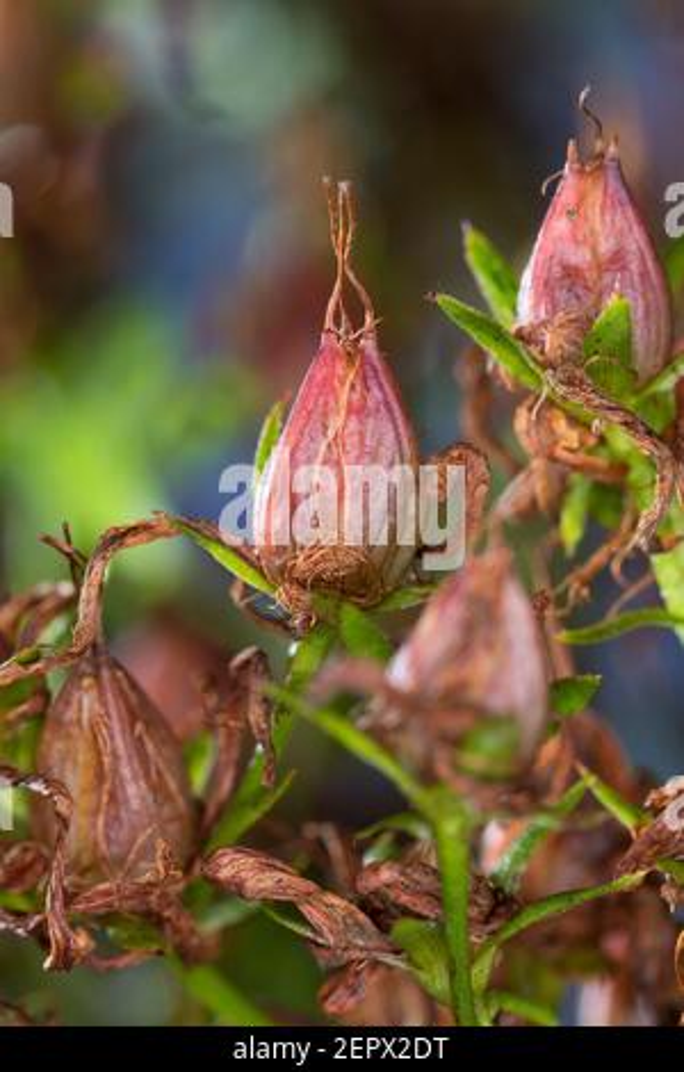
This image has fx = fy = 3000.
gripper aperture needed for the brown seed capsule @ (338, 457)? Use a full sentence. The brown seed capsule @ (338, 457) has a width of 0.004 m.
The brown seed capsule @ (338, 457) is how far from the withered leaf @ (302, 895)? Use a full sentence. The withered leaf @ (302, 895) and the brown seed capsule @ (338, 457) sit about 0.014 m from each other.
